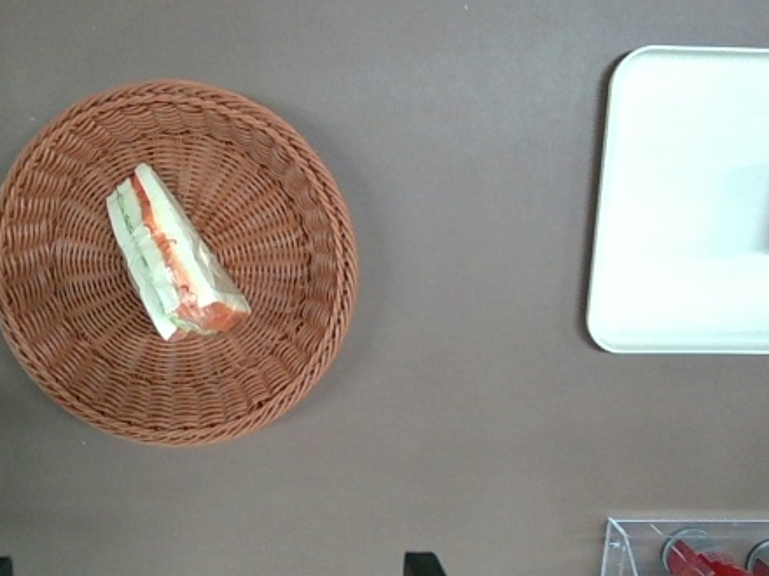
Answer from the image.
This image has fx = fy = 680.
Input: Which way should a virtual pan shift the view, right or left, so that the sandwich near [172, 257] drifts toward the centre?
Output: left
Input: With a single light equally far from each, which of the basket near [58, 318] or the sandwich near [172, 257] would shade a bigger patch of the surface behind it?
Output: the basket
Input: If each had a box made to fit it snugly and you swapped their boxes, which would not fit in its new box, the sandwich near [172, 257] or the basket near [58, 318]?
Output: the basket
